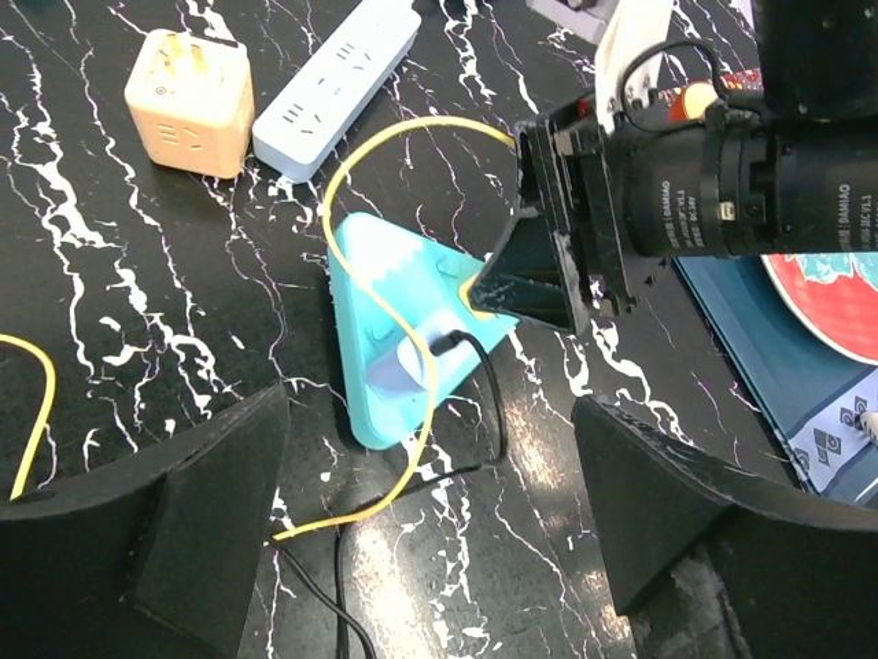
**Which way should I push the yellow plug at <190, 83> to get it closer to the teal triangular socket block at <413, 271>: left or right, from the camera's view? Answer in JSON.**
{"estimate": "right"}

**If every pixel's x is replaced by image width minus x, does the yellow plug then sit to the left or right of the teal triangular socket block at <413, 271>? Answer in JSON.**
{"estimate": "right"}

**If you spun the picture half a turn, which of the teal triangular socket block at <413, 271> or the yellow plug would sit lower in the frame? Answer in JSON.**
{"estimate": "the yellow plug"}

